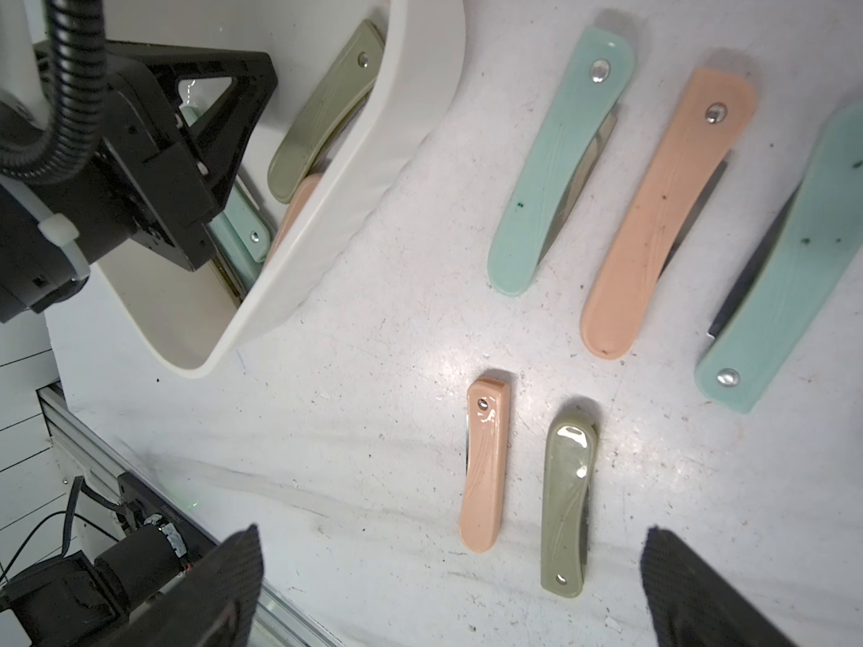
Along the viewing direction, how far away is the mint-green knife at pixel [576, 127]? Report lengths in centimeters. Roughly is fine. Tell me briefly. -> The z-distance from the camera to the mint-green knife at pixel [576, 127] is 15 cm.
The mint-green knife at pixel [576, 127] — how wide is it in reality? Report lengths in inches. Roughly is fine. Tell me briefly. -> The mint-green knife at pixel [576, 127] is approximately 1 in in width.
